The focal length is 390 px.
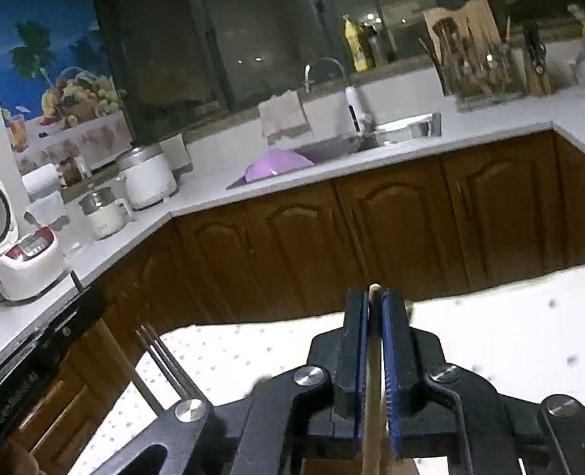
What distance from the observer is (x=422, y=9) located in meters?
1.438

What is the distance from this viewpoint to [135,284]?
131.2 centimetres

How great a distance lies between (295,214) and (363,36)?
0.839m

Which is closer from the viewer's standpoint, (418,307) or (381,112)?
(418,307)

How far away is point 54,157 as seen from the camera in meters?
1.704

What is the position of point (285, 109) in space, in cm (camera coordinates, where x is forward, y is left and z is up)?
(171.1, 4.7, 58.5)

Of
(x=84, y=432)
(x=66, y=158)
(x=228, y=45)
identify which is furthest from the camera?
(x=228, y=45)

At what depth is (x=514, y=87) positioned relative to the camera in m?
1.218

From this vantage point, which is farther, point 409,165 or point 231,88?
point 231,88

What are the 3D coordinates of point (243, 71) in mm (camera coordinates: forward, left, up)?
(1893, 284, 860)

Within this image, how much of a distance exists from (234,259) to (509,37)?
135.5cm

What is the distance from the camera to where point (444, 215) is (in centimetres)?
113.6

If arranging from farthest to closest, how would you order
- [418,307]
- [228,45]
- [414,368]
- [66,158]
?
[228,45], [66,158], [418,307], [414,368]

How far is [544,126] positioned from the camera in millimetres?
894

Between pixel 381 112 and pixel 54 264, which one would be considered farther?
pixel 381 112

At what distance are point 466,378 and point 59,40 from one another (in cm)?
243.4

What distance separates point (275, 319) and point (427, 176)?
864 mm

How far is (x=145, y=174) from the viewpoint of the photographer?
169.8 cm

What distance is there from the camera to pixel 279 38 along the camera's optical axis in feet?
5.731

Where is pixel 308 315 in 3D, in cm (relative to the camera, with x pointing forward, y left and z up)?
(151.6, -5.6, -31.0)

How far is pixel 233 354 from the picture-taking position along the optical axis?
56.3 centimetres

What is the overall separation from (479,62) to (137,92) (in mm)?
1952

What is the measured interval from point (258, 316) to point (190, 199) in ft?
1.850
